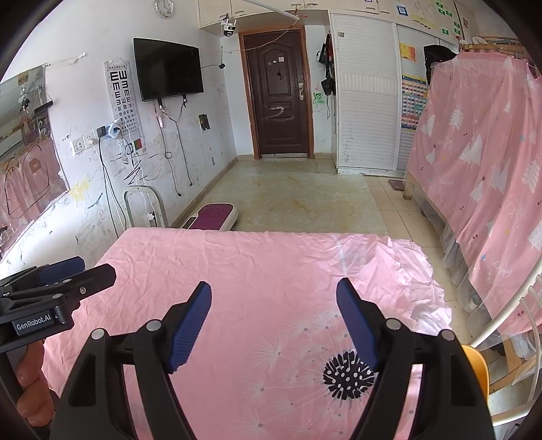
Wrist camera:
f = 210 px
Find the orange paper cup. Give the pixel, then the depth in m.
I can't spot any orange paper cup.
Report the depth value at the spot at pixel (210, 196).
About 2.18 m.
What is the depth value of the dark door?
Its depth is about 2.42 m.
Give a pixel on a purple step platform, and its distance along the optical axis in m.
(212, 217), 1.59 m
